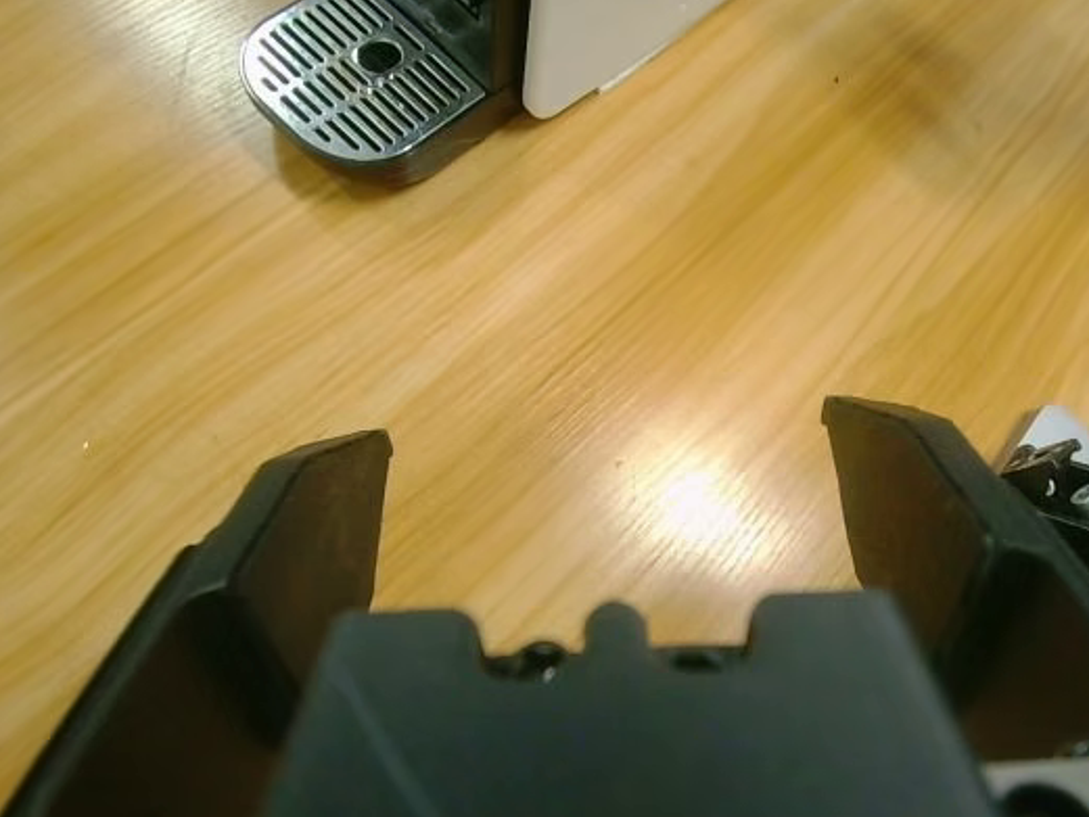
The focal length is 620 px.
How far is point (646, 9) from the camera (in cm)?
28.5
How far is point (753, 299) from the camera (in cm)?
29.9
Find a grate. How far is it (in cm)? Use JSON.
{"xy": [314, 63], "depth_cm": 25.3}
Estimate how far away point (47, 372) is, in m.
0.227
